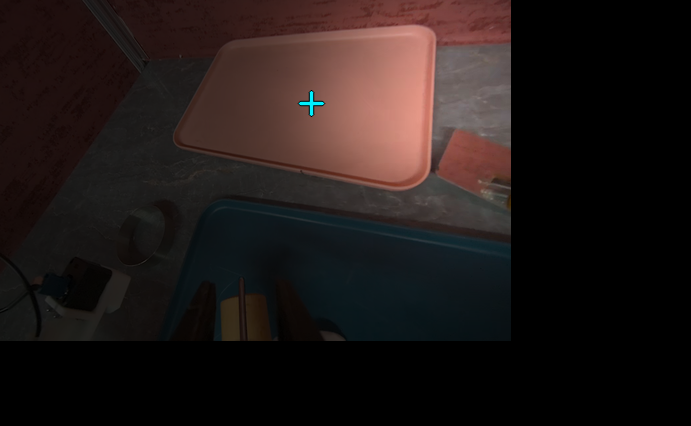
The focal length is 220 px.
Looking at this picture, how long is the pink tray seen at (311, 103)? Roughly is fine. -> Estimated 38 cm.
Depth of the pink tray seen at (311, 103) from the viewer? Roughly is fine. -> The depth is 35 cm.
